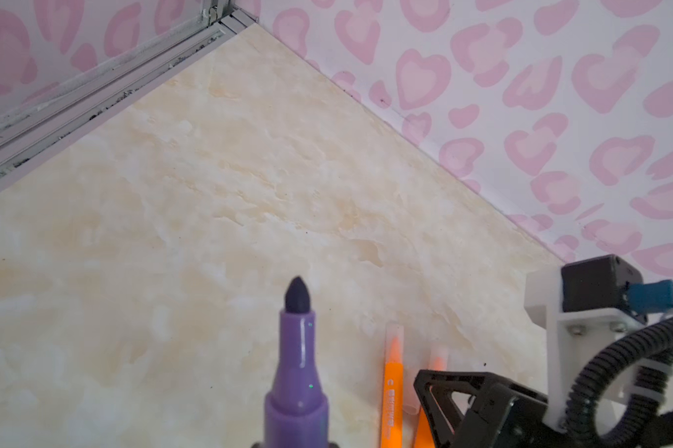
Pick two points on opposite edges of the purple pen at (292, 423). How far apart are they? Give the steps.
Real size ≈ 1.3 cm
Edges: (264, 423), (327, 423)
Apparent size = 327 - 264 = 63 px
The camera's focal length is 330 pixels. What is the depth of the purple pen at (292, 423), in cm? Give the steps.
Depth = focal length * real size / apparent size = 330 * 1.3 / 63 = 6.8 cm
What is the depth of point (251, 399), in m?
0.24
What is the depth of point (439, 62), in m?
0.43
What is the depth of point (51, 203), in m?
0.24
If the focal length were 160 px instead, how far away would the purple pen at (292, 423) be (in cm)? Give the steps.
Depth = focal length * real size / apparent size = 160 * 1.3 / 63 = 3.3 cm
